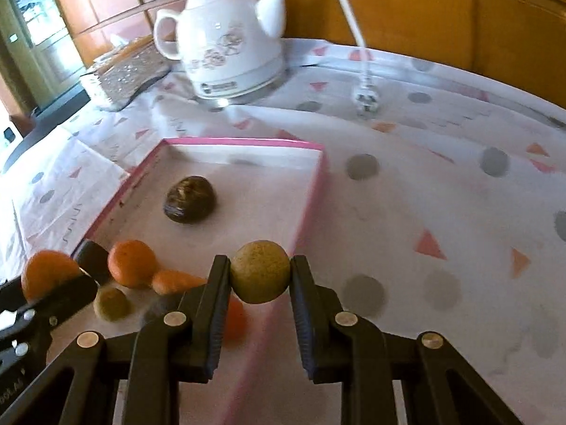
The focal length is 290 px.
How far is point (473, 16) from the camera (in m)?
0.246
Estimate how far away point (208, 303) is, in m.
0.089
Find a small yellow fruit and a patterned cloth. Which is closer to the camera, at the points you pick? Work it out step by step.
Small yellow fruit: pixel (261, 270), depth ~ 10.7 cm
Patterned cloth: pixel (478, 215), depth ~ 18.7 cm
Comparison: 10.7 < 18.7
Answer: small yellow fruit
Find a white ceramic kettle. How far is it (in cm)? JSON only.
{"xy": [227, 45], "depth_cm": 33.8}
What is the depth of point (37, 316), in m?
0.096
